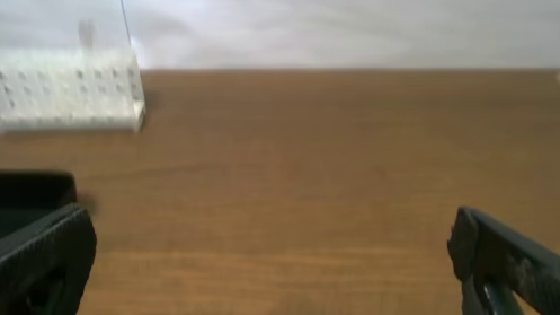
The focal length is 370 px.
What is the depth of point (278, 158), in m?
0.42
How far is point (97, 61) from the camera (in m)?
0.44
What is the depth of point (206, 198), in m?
0.37
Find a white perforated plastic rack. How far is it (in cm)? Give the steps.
Position in the image: (51, 89)
Opposite edges: (56, 50), (58, 129)
Span in the image = sqrt((58 - 56)^2 + (129 - 50)^2) = 79 px
Real span: about 9.9 cm
Depth = focal length * real span / span in the image = 370 * 9.9 / 79 = 46.4 cm
